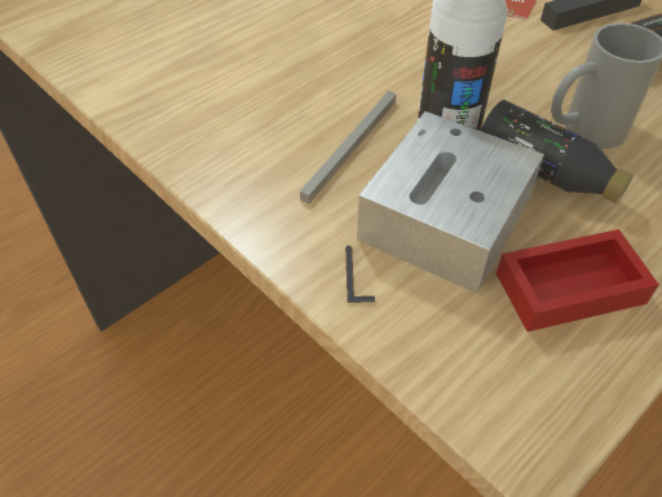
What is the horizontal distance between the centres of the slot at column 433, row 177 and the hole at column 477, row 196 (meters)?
approx. 0.04 meters

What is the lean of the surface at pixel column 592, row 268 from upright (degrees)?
approx. 90°

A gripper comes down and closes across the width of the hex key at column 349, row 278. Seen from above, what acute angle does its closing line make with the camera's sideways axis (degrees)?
approx. 1°

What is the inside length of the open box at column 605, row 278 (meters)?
approx. 0.09 meters

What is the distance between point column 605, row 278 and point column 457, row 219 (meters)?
approx. 0.14 meters

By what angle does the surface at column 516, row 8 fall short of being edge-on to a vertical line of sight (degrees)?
approx. 90°

